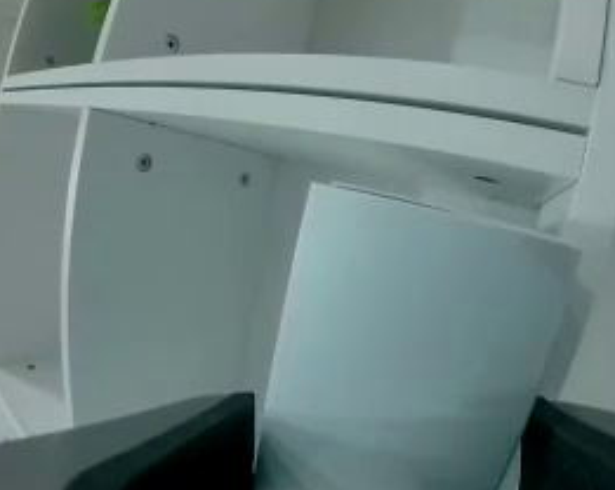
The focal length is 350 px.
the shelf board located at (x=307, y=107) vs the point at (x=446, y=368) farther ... shelf board located at (x=307, y=107)
